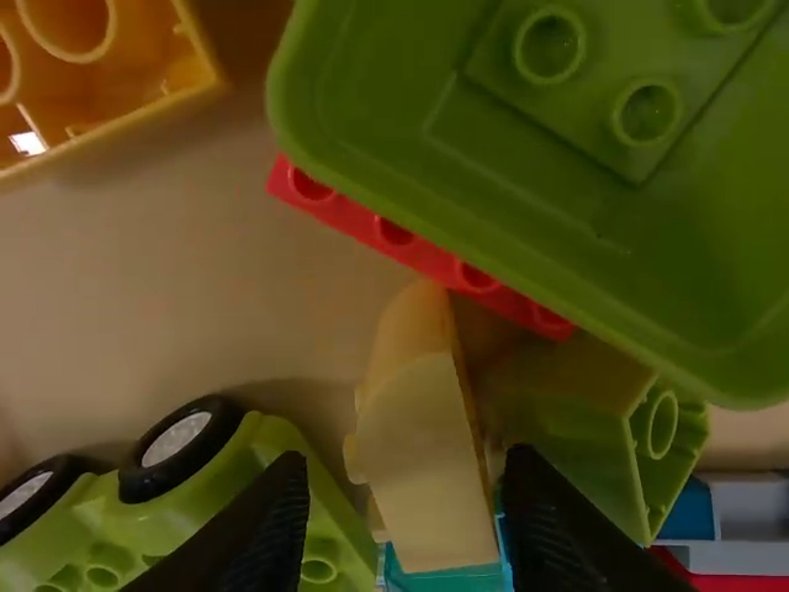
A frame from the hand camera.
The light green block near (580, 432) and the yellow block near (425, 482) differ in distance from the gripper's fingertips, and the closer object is the yellow block.
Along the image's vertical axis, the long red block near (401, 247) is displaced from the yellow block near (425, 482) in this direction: up.
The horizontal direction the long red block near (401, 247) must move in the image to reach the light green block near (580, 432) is right.
